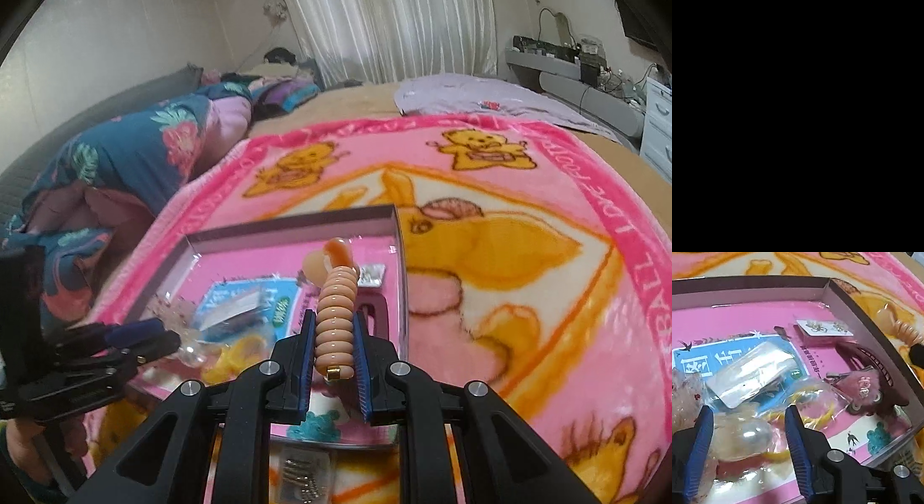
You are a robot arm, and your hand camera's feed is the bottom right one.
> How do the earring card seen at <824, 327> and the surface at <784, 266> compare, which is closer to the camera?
earring card seen at <824, 327>
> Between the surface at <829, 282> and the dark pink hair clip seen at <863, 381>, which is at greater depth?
surface at <829, 282>
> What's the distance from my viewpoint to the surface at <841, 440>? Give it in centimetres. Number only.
19.3
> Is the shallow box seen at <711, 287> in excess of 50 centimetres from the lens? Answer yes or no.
No
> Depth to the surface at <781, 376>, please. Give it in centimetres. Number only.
19.0
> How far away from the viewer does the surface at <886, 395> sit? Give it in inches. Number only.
8.5
